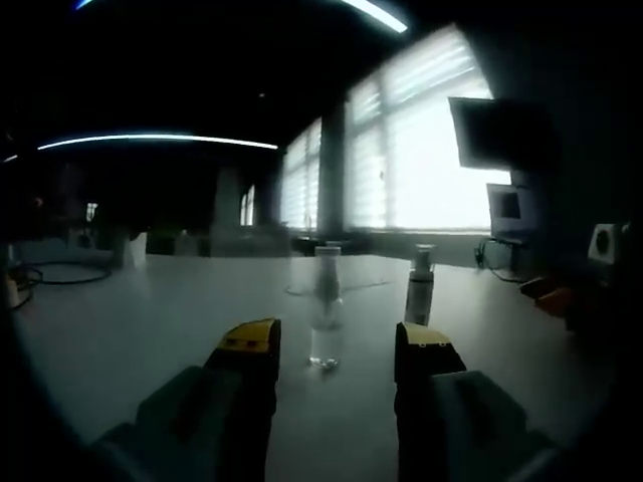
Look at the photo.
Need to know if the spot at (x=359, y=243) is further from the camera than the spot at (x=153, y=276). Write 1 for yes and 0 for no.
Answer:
1
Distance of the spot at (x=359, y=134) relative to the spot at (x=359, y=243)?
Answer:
I get 1.17 metres.
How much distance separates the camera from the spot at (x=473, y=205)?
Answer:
Depth: 1.09 metres.
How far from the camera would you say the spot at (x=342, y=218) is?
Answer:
About 2.37 metres.
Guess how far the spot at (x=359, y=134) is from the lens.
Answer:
The camera is 2.12 metres from the spot at (x=359, y=134).
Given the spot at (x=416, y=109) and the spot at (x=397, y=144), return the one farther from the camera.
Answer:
The spot at (x=397, y=144) lies farther out.
